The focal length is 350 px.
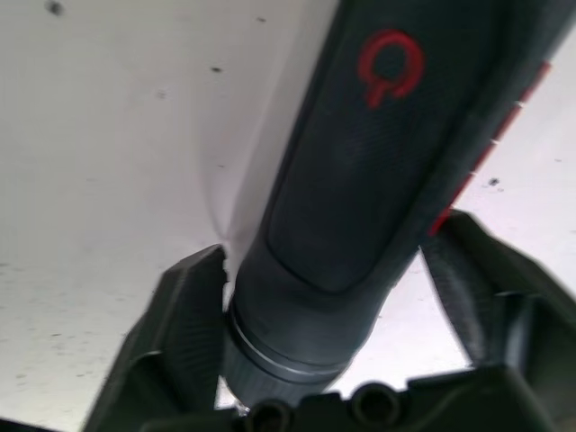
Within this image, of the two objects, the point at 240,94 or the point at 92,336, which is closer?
the point at 240,94

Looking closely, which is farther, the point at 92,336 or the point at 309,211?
the point at 92,336

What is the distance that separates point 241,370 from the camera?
0.336ft

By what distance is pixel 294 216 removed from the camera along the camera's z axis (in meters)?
0.082

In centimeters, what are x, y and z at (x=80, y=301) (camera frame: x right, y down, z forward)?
(-7.0, 3.0, 11.9)

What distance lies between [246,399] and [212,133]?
77 millimetres

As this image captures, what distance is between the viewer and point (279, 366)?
0.097 m

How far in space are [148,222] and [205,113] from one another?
40 millimetres

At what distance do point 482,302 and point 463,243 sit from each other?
0.044ft

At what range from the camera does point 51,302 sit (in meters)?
0.118

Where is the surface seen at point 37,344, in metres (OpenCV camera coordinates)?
(-0.094, 0.049, 0.131)

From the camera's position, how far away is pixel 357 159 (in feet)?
0.235

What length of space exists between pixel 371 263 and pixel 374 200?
1.7cm

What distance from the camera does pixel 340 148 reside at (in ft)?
0.236

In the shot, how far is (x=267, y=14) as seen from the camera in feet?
0.247

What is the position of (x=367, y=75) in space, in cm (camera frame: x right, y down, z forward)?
(1.5, -2.7, 6.7)

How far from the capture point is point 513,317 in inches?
2.64

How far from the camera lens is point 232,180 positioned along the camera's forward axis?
0.326 feet

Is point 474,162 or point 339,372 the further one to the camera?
point 339,372
